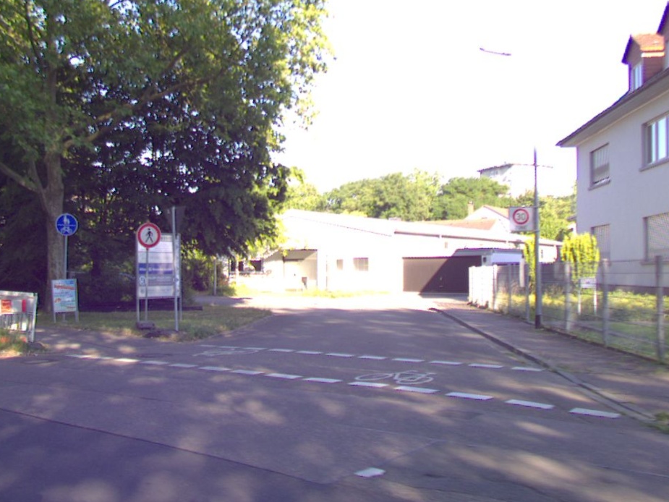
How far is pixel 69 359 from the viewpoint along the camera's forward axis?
12.1 metres

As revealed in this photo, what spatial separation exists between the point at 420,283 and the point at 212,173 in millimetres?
19432

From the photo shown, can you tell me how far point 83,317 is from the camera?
22233mm

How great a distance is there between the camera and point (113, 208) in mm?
24522

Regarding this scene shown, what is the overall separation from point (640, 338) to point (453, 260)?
26.9 meters

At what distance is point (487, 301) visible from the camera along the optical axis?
2662 centimetres

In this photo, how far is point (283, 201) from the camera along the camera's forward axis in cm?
2738

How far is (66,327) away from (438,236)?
32.8m

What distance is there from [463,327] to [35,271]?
60.3ft

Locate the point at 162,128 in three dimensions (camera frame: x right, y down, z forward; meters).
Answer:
(-5.82, -4.04, 23.91)

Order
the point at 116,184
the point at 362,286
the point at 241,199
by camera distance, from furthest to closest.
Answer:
1. the point at 362,286
2. the point at 116,184
3. the point at 241,199

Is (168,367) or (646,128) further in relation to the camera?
(646,128)

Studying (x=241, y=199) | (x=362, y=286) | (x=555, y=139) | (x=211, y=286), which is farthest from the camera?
(x=211, y=286)

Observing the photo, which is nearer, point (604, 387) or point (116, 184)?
point (604, 387)

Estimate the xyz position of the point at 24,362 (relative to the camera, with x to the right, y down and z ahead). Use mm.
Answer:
(-5294, 1854, 11802)

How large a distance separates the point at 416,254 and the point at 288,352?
29489mm

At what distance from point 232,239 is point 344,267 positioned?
17756 millimetres

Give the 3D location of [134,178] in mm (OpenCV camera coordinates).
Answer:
(-7923, -2797, 27877)

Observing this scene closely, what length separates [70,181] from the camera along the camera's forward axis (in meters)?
24.8

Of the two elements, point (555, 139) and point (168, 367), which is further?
point (555, 139)

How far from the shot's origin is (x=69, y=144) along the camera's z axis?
861 inches

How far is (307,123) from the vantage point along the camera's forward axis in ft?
73.6

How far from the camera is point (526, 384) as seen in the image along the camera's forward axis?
929 centimetres
